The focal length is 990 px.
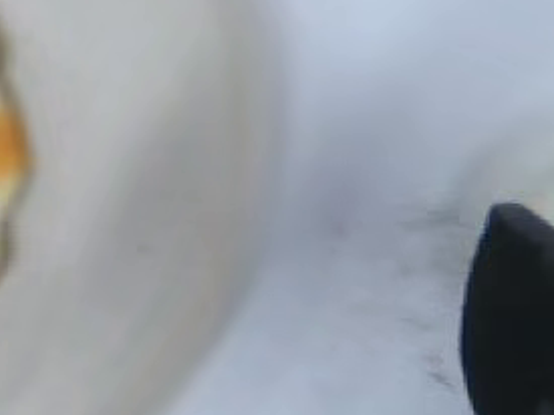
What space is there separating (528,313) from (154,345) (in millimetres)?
154

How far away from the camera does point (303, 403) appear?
0.254 metres

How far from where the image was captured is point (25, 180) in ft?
0.746

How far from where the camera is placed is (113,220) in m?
0.234

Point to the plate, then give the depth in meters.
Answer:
(184, 65), 0.224 meters

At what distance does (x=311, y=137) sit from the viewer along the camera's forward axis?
23.1cm

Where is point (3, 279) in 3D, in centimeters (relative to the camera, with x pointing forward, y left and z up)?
(23.5, 6.5, -1.7)

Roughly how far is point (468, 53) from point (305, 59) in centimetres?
3.7

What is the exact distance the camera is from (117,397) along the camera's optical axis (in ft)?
0.826

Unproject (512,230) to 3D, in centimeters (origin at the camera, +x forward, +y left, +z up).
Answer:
(11.4, -2.6, -0.2)

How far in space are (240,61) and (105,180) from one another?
4.2cm

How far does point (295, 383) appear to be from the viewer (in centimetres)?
25.3

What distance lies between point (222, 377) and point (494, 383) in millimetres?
142

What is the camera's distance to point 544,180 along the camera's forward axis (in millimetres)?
234

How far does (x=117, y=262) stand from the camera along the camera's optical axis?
239 mm
